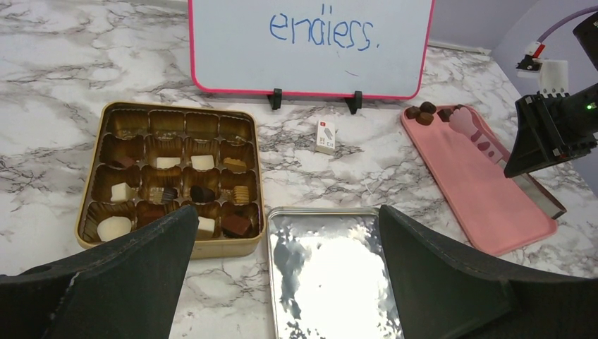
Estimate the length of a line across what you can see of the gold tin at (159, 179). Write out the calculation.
True size ≈ 18.1 cm
Edge pixels: (89, 173), (261, 189)
Size in pixels = √((261 − 89)² + (189 − 173)²) = 173 px
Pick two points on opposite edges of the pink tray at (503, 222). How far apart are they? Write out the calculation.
True size ≈ 29.5 cm
Edge pixels: (402, 124), (525, 244)
Size in pixels = √((525 − 402)² + (244 − 124)²) = 172 px
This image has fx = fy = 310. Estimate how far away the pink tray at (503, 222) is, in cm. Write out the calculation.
Depth = focal length × true size ÷ size in pixels = 310 × 29.5 ÷ 172 = 53.2 cm
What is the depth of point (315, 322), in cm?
35.4
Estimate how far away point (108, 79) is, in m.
0.444
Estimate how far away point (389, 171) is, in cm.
51.7
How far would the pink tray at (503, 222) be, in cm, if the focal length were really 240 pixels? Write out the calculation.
Depth = focal length × true size ÷ size in pixels = 240 × 29.5 ÷ 172 = 41.2 cm
